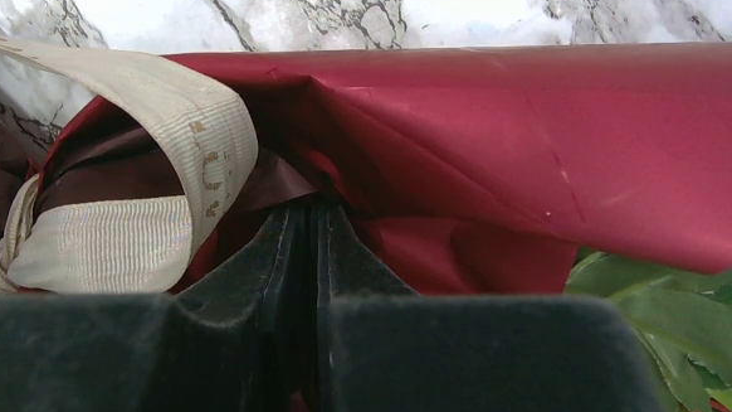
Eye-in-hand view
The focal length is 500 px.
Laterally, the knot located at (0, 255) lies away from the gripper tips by 80 millimetres left.
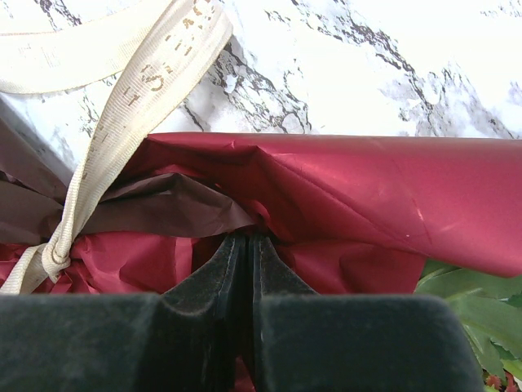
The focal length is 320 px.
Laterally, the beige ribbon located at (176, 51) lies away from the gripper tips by 26 millimetres left.
